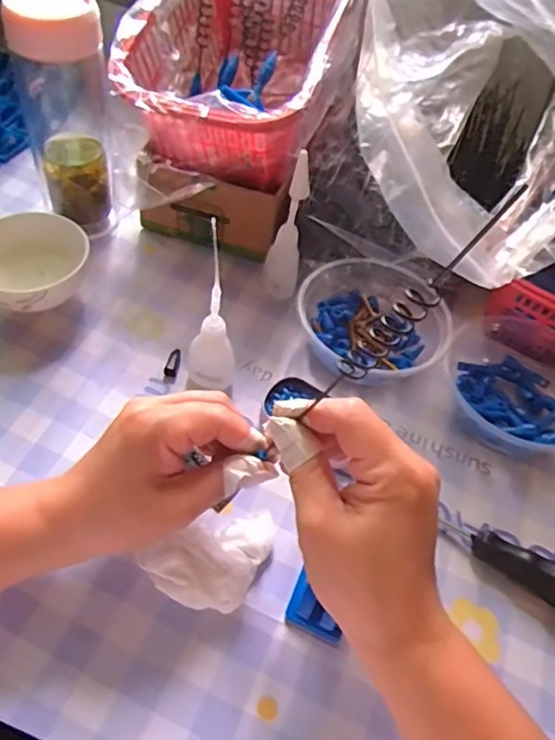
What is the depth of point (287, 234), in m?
0.439
